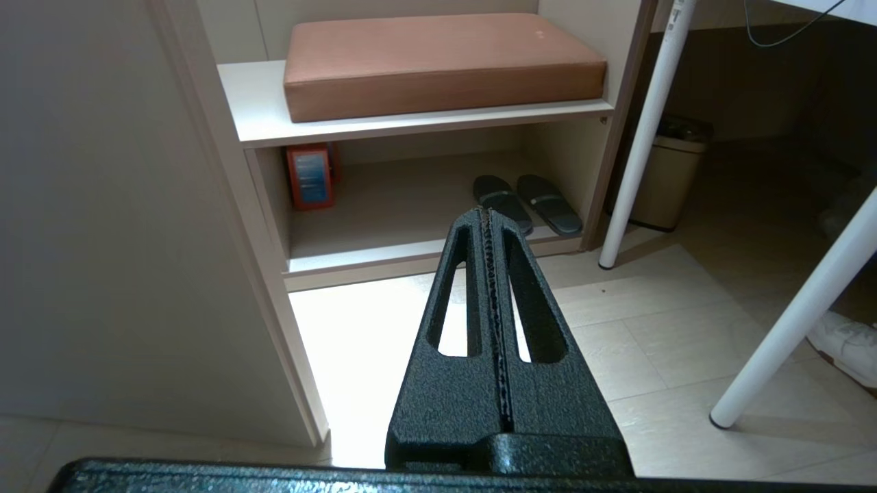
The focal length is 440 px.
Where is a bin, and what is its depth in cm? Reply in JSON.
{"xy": [683, 135], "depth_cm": 119.3}
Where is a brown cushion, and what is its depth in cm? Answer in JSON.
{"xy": [373, 67], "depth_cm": 92.3}
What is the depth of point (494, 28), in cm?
115.6
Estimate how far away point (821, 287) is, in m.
0.621
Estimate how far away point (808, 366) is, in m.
0.977
